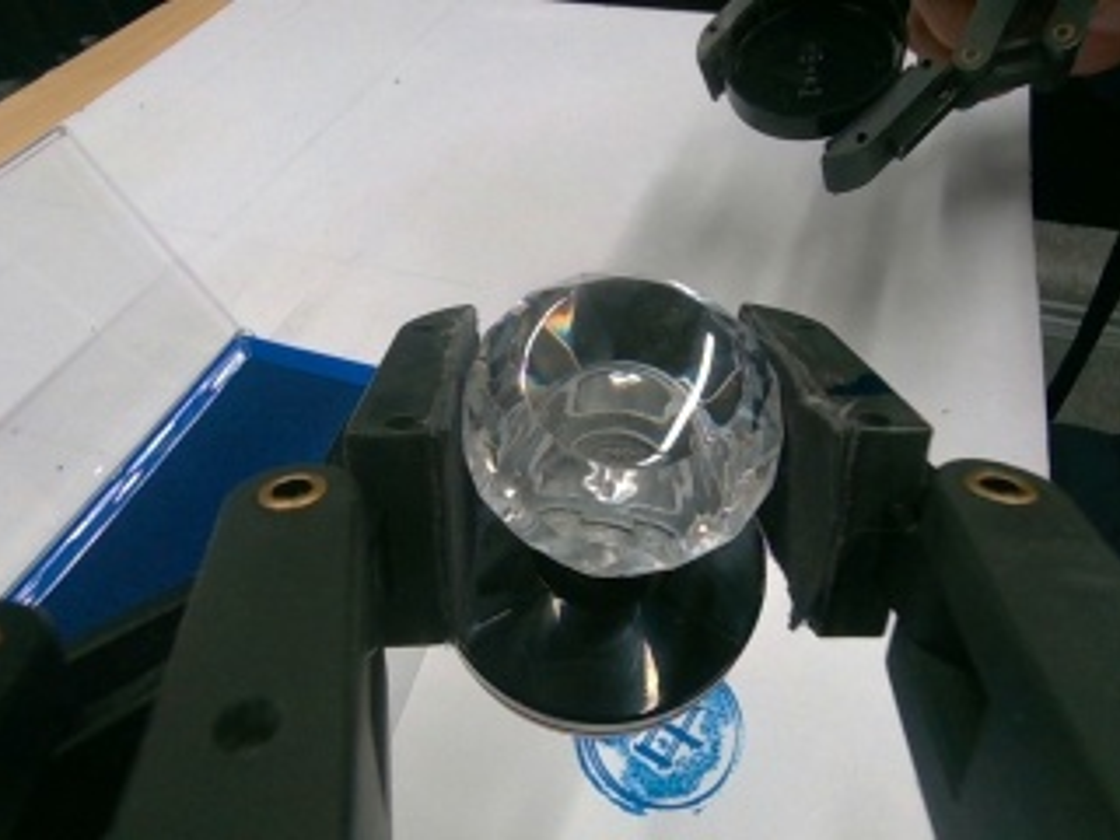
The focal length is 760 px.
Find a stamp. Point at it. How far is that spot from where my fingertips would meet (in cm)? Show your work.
Where the fingertips would meet: pixel (601, 387), depth ≈ 10.8 cm
Stamp: pixel (663, 768), depth ≈ 18.9 cm
Ahead = object depth − fingertip depth = 18.9 − 10.8 = 8.1 cm
Right of the fingertips ≈ 1.9 cm
Down from the fingertips ≈ 9.1 cm
Total distance = √(ahead² + right² + down²) = √(8.1² + 1.9² + 9.1²) = 12.3 cm
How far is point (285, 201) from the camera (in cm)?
35.9
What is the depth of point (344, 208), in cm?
35.4
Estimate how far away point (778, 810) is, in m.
0.182
